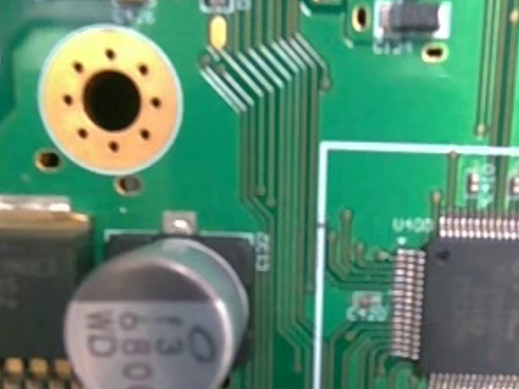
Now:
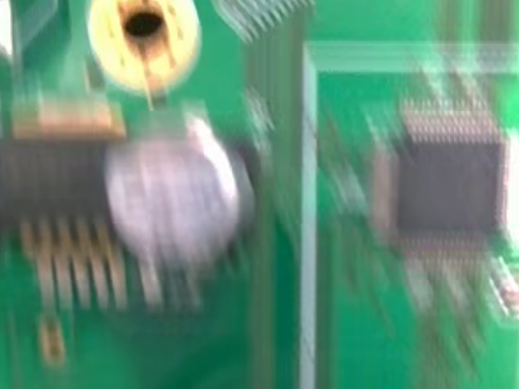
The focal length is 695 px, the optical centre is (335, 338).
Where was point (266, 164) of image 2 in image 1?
[263, 263]
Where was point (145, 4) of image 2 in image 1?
[111, 62]
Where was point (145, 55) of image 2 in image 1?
[111, 125]
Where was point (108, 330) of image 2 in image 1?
out of view
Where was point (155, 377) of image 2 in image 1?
out of view
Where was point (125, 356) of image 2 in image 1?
out of view
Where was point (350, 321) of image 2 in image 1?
out of view
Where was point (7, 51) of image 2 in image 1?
out of view
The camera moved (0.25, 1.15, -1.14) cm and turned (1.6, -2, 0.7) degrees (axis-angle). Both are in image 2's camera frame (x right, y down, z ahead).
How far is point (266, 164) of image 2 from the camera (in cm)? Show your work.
In image 1: (263, 263)
Lens distortion: small
With the camera's turn undone = (263, 263) rotated by (-1.6, 2, -0.7) degrees = (287, 284)
Shift in y = 284 - 164 = 120 px
Pixels from centre = 284 - 338 = -54 px
Depth = (focal length × move down - pixels from centre × move ahead) / shift = (695 × 1.15 - (-54) × (-1.14)) / 120 = (799.25 - 61.56) / 120 = 737.69 / 120 = 6.1 cm
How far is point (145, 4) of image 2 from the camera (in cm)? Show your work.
In image 1: (111, 62)
Lens distortion: small
With the camera's turn undone = (111, 62) rotated by (-1.6, 2, -0.7) degrees = (137, 90)
Shift in y = 90 - 4 = 86 px
Pixels from centre = 90 - 338 = -248 px
Depth = (focal length × move down - pixels from centre × move ahead) / shift = (695 × 1.15 - (-248) × (-1.14)) / 86 = (799.25 - 282.72) / 86 = 516.53 / 86 = 6.0 cm
